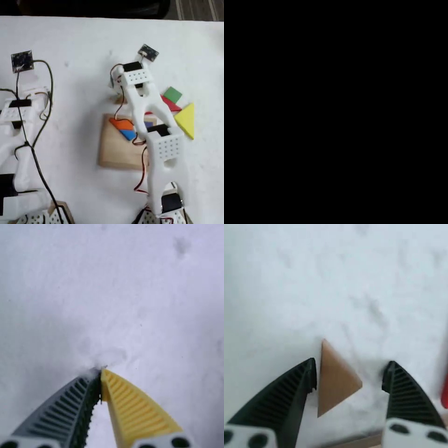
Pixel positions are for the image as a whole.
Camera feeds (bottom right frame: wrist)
Operator: Which is more close to camera, the small tan triangle located at x=335, y=380 or the spot at x=438, y=435?
Robot: spot at x=438, y=435
Operator: What's the depth to the spot at x=296, y=271? I need it in cm. Roughly is fine.
Robot: 12
Operator: Could you estimate how far the spot at x=256, y=264 is from the camera? I need it in cm. Roughly is fine.
Robot: 12
Operator: Please tell me the depth of the spot at x=326, y=372 as seen from the camera. I need it in cm. Roughly is fine.
Robot: 13
Operator: Determine whether the spot at x=242, y=261 is positioned at a distance of less than 6 centimetres from the camera.
Robot: no
